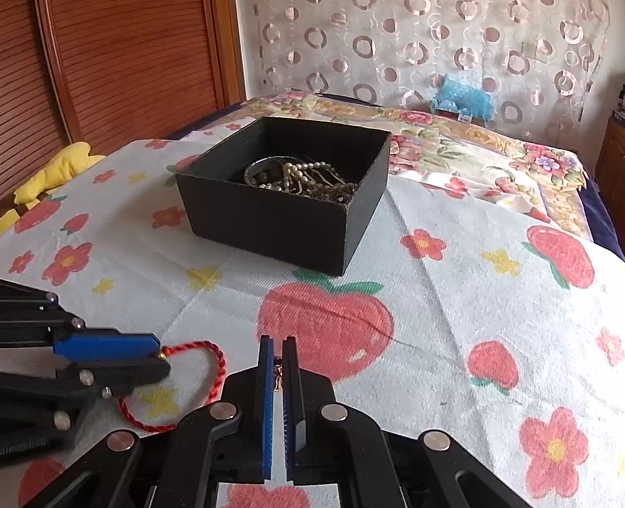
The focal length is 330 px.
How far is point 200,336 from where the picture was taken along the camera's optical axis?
180mm

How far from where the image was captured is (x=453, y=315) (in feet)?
0.619

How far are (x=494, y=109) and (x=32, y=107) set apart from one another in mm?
2165

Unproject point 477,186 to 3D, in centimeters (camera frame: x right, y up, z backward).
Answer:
(46.4, 18.9, -82.2)

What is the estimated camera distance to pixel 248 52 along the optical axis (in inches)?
78.24

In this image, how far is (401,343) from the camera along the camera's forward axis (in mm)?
176

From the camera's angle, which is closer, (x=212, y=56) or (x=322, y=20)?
(x=212, y=56)

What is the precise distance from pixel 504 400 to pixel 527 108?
2.015m

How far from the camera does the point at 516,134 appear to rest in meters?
1.598

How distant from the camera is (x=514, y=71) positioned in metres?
1.409

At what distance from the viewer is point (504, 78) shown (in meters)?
1.473

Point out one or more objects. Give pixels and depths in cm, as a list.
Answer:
- black open box [279, 227]: 20.5 cm
- yellow soft toy [51, 178]: 50.1 cm

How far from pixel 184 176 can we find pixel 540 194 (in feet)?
3.432

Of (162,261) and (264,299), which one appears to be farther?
(162,261)

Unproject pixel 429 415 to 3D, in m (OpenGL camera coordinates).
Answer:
(0.060, -0.080, -0.142)

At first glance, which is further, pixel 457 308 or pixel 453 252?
pixel 453 252

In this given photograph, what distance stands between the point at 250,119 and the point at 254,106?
0.164m

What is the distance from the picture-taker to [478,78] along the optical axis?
1.563 metres
